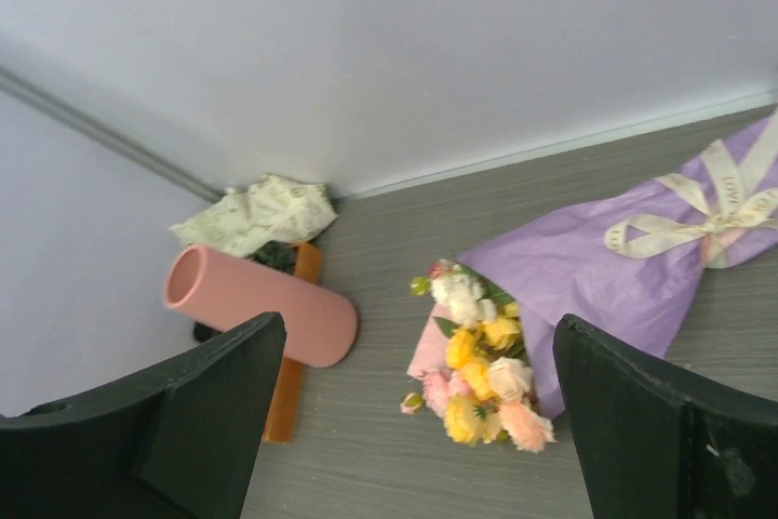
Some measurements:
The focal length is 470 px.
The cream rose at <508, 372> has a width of 4 cm.
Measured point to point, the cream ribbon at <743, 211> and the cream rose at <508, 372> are 28 cm apart.
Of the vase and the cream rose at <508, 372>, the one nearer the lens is the cream rose.
